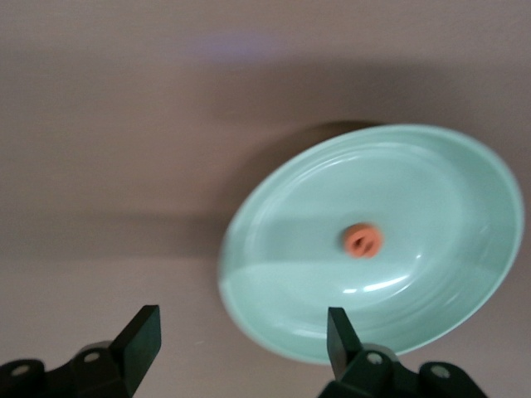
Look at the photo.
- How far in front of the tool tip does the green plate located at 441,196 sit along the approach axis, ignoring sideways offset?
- The green plate located at 441,196 is 2.2 inches ahead.
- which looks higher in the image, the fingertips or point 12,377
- The fingertips are higher in the image.
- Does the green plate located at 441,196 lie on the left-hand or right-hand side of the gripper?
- Right, judging by the image.
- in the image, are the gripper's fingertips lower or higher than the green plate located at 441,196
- The gripper's fingertips are lower in the image.
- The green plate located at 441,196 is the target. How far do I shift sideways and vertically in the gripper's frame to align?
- You'd move 5.0 inches to the right and 2.2 inches up.
